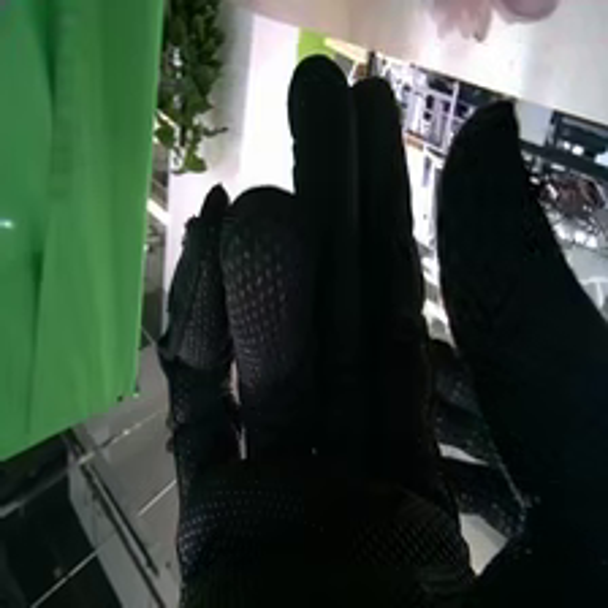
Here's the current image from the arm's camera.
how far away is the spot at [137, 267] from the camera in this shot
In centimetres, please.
The spot at [137, 267] sits about 130.0 centimetres away.
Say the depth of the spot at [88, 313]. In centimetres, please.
Depth: 118.9 centimetres.
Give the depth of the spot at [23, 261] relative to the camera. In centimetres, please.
That's 101.1 centimetres.
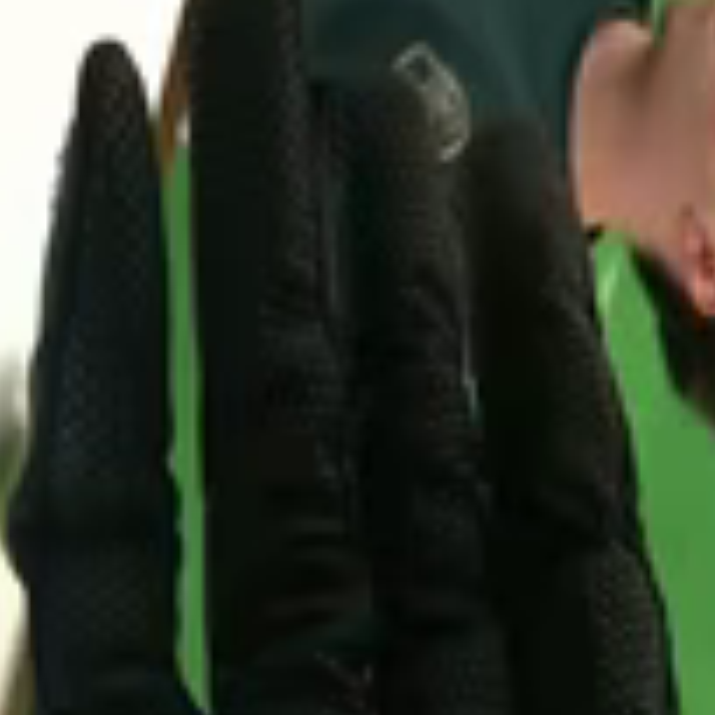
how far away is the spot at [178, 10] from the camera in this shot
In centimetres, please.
The spot at [178, 10] sits about 42.4 centimetres away.
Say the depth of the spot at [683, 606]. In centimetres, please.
Depth: 144.6 centimetres.
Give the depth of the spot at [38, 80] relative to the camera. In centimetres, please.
That's 28.9 centimetres.
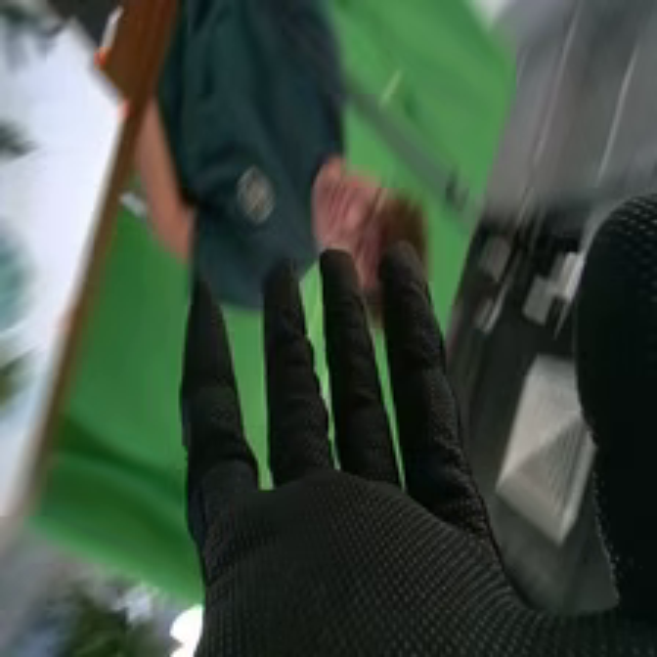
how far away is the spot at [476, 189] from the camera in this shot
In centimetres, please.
The spot at [476, 189] sits about 153.9 centimetres away.
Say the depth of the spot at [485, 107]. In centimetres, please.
Depth: 150.4 centimetres.
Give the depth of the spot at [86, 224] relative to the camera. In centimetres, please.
That's 41.2 centimetres.
